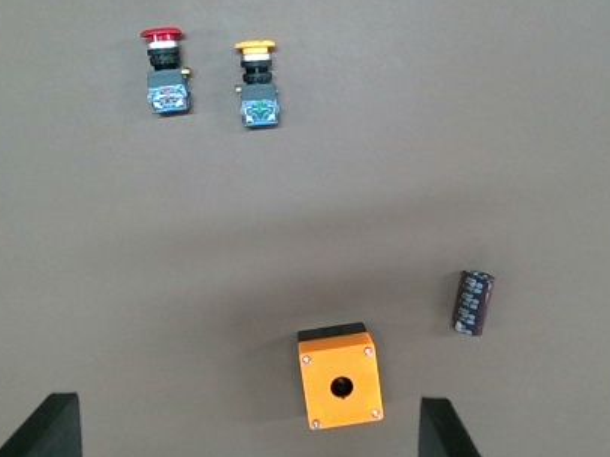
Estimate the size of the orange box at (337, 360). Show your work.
Physical span ≈ 9.6 cm
Edges: (333, 326), (347, 424)
Span in pixels = √((347 − 333)² + (424 − 326)²) = 99 px
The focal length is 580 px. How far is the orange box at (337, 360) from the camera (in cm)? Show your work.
Distance from the camera = focal length × physical span / span in pixels = 580 × 9.6 / 99 = 56.2 cm
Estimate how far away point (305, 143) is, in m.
0.585
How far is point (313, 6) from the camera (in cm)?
56.7
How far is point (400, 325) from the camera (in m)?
0.614
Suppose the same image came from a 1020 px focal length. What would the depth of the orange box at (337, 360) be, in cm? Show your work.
Distance from the camera = focal length × physical span / span in pixels = 1020 × 9.6 / 99 = 98.9 cm
